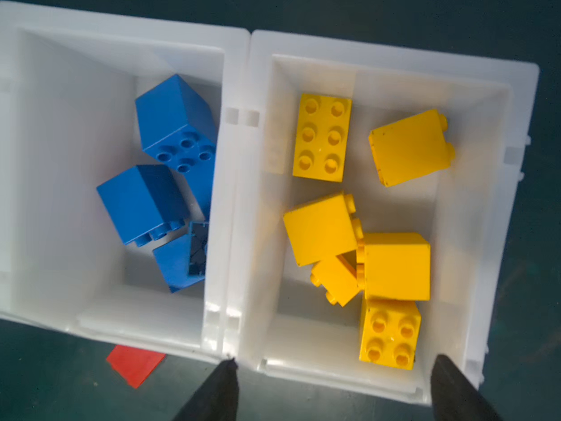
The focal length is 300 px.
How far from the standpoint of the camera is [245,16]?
20.9 centimetres

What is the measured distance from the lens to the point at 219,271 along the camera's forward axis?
0.148 metres

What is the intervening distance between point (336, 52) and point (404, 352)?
152 millimetres

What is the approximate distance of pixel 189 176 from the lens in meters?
0.211

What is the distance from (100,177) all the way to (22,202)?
0.152 feet

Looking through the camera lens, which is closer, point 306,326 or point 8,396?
point 306,326

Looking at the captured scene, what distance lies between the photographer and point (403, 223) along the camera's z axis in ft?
0.647

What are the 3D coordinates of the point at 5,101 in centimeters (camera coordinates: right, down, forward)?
(-12.9, -4.9, 16.6)

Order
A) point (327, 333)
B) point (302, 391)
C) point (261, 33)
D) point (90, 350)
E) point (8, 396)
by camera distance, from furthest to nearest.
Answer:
point (8, 396) → point (90, 350) → point (302, 391) → point (327, 333) → point (261, 33)

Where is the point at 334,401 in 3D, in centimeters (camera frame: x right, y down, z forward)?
(4.2, 13.5, 22.7)

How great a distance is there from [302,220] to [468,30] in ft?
0.507

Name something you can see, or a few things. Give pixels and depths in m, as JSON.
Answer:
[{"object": "yellow bin", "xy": [520, 93], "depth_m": 0.109}]

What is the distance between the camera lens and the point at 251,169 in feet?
0.456

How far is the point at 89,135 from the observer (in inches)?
8.04

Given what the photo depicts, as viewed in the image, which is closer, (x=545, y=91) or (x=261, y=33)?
(x=261, y=33)

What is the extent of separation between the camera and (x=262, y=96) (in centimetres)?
13.4

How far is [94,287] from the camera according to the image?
0.744 ft

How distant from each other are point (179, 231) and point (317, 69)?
0.151m
